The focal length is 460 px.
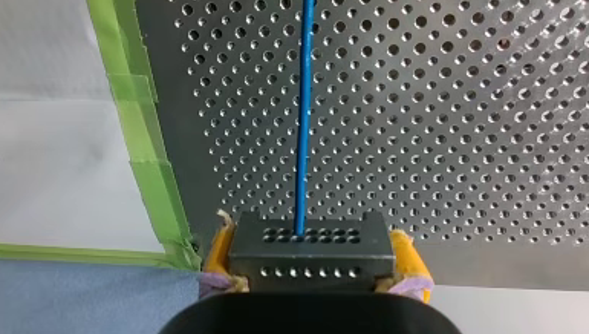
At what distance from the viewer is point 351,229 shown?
0.401 feet

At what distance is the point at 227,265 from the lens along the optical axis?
0.117 m

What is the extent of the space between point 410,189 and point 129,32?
0.281 m

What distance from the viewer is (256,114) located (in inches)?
16.23

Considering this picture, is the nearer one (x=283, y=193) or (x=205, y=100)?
(x=205, y=100)

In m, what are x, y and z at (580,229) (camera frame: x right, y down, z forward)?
(0.262, 0.057, 0.416)

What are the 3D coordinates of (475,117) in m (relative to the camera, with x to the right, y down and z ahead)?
(0.148, -0.041, 0.376)

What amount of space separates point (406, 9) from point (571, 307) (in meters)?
0.356

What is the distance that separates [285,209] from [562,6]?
29.0 cm

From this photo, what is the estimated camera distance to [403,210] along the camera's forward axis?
441 millimetres

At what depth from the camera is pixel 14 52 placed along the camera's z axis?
434mm

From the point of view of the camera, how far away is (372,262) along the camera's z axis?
11.2 cm

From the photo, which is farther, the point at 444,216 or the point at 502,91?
the point at 444,216

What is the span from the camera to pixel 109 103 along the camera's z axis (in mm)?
438

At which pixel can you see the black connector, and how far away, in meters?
(309, 247), 0.115 meters

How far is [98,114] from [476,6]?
1.129 feet

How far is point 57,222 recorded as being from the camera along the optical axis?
0.549 metres

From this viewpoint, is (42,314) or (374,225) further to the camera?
(42,314)
